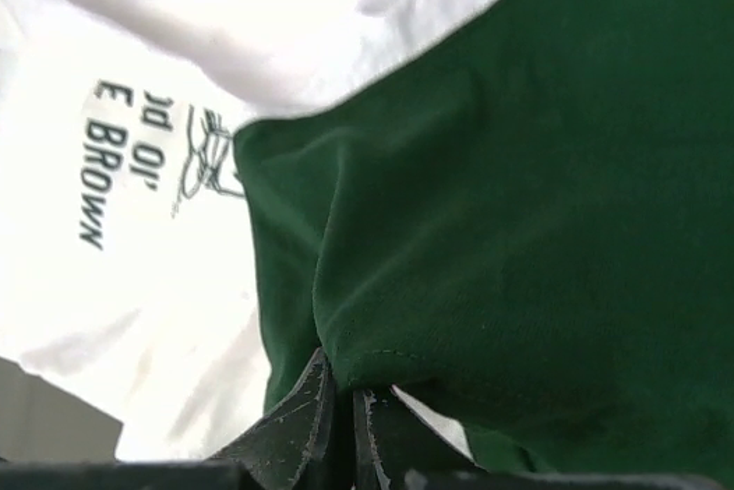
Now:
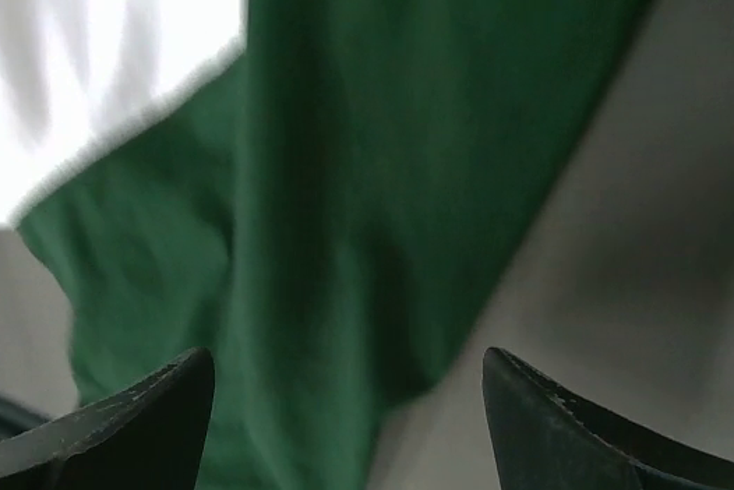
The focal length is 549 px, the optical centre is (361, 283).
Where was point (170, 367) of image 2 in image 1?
on the gripper
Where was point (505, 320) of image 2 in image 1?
out of view
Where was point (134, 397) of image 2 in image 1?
on the gripper
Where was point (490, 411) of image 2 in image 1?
on the gripper
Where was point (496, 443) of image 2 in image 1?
on the gripper
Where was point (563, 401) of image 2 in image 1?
on the gripper
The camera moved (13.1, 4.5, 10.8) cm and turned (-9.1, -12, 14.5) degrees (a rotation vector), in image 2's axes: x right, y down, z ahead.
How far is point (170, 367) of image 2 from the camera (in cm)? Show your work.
Same point in image 1: it moves with the camera, so can't triangulate
Depth ≈ 12.3 cm
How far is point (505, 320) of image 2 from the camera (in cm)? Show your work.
Same point in image 1: out of view, so can't triangulate
Depth ≈ 16.6 cm
